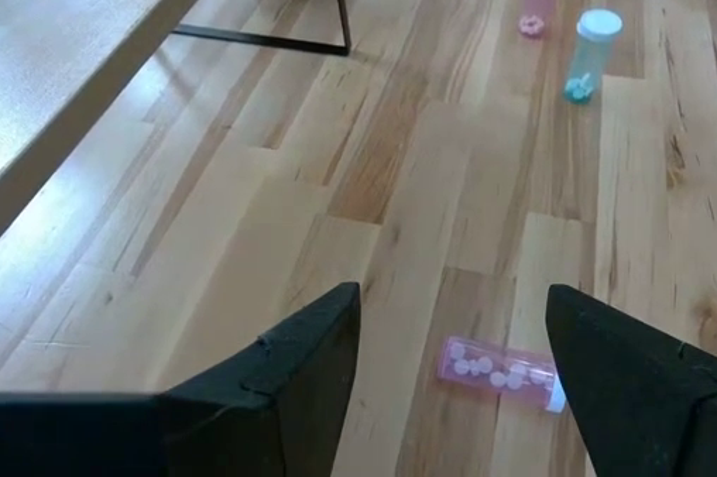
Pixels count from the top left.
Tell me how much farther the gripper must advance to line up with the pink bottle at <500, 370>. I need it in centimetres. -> ~10.3 cm
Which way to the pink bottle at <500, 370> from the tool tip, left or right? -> Right
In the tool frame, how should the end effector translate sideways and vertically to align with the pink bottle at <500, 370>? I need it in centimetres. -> 3.1 cm to the right and 9.7 cm down
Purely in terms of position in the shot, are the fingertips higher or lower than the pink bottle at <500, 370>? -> Higher
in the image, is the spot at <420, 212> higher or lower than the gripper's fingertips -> Higher
